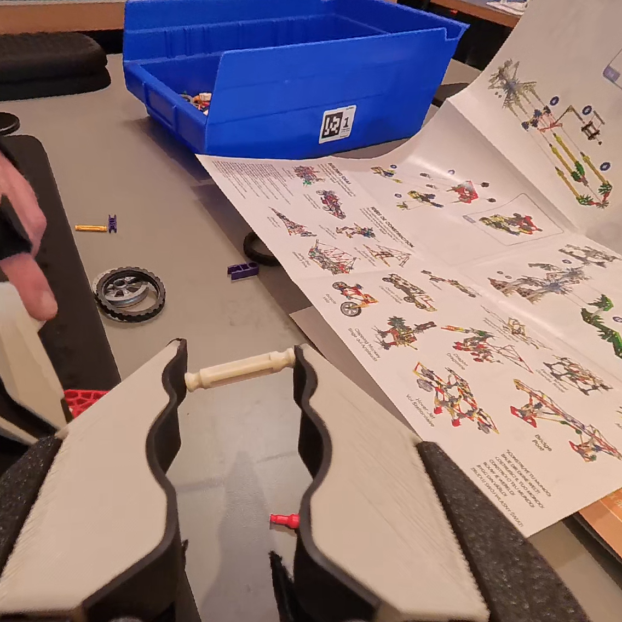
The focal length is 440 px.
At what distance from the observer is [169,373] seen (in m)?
0.111

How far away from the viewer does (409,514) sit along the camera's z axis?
2.94 inches

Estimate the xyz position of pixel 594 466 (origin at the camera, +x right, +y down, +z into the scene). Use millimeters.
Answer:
(130, 76, 220)

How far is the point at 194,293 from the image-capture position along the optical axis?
31.4 centimetres

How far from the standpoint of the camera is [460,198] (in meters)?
0.475

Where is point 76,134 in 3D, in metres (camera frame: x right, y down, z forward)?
(-0.265, -0.189, 0.500)

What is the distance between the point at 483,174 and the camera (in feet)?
1.608

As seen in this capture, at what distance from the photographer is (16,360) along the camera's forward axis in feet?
0.505

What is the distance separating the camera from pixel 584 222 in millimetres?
445

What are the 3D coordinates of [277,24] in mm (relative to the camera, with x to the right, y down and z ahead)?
(-52, -336, 617)

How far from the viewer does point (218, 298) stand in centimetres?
31.4

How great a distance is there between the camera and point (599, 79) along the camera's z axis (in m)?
0.452
